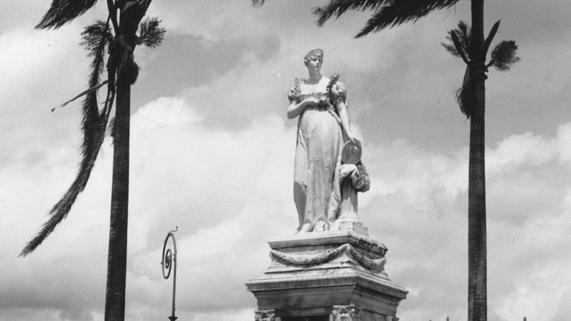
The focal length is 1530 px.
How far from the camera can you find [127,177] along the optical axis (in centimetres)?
2495

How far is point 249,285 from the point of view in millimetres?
21188

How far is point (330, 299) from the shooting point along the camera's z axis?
67.8 ft

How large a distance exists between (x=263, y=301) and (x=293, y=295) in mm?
489

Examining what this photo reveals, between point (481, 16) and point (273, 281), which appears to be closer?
point (273, 281)

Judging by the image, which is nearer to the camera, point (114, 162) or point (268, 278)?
point (268, 278)

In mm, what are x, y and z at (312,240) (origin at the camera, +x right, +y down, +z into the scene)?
(364, 1102, 21000)

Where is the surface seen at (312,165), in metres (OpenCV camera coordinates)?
(0.37, 0.07, 21.61)

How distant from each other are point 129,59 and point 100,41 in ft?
3.37

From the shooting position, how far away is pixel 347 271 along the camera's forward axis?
20.6m

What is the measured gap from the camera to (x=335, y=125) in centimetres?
2172

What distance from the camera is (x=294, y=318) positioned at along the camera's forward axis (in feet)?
68.9

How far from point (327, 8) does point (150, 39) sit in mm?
3040

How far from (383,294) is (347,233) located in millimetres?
1075

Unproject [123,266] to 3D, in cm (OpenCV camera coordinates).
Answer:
(-259, 169, 2461)

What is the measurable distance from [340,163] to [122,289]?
15.9 ft

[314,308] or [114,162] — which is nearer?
[314,308]

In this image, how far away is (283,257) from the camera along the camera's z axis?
21078 mm

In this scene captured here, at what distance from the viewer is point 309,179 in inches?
849

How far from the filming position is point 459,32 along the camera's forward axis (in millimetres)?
25094

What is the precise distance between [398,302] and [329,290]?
4.88 feet
